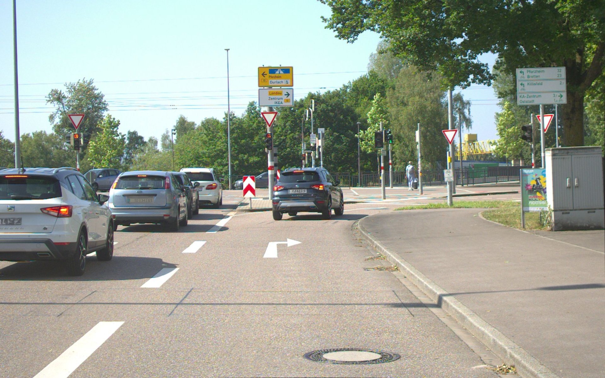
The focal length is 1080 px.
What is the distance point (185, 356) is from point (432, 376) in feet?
6.93

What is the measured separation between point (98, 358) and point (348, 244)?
43.2ft

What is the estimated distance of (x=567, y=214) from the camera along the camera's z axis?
20.9m

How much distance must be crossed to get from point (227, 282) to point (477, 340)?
5.53 m

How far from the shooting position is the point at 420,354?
901cm

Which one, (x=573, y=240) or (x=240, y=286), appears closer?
(x=240, y=286)

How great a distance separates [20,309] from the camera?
11813 mm

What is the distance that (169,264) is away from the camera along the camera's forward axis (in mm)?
17225

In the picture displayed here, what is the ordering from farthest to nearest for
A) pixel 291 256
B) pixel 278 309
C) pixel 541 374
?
pixel 291 256 > pixel 278 309 > pixel 541 374

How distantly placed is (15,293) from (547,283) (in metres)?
6.44

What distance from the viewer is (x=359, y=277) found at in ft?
50.3

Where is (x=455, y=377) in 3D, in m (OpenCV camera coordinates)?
(1.14, 1.41, 7.93)

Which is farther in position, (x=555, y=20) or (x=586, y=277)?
(x=555, y=20)

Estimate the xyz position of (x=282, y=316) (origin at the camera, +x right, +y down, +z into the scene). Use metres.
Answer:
(-0.19, 1.37, 11.35)

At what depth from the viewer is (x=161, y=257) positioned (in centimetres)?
1860

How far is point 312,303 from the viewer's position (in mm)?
12364

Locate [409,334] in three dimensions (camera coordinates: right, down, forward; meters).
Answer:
(1.01, 1.37, 10.00)

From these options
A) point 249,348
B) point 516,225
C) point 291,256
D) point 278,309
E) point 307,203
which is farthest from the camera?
point 307,203

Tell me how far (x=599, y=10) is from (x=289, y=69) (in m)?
29.3

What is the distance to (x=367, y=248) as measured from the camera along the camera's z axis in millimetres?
20436

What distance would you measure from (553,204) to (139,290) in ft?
36.7

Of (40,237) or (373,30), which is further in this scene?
(373,30)

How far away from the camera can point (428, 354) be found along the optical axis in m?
8.99
